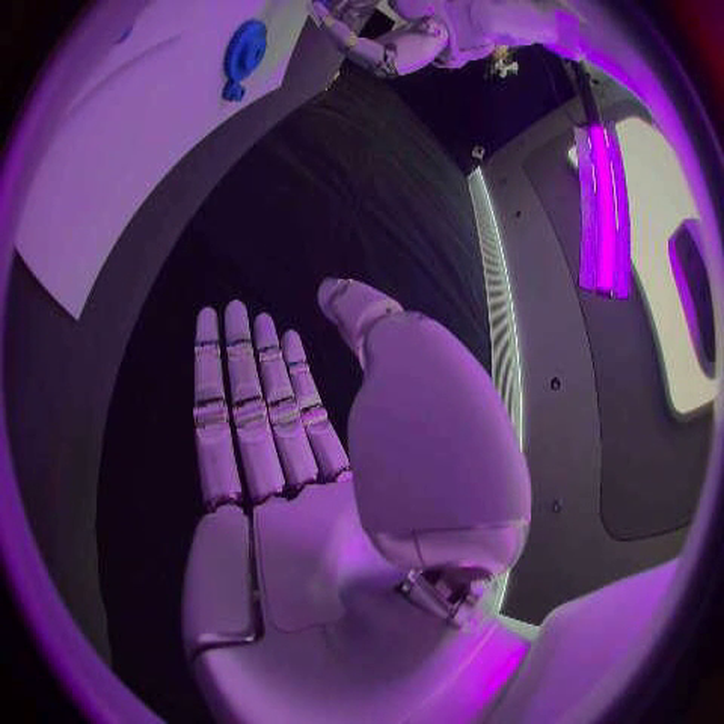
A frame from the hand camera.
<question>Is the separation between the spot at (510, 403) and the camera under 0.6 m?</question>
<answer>Nope.</answer>
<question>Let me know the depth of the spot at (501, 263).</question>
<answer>1.55 m.</answer>
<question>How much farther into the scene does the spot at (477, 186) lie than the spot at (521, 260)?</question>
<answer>0.47 m.</answer>
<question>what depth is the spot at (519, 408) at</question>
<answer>1.25 m.</answer>
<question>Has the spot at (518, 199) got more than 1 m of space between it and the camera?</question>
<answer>Yep.</answer>
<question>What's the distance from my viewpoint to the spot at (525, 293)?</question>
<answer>1.33 m.</answer>
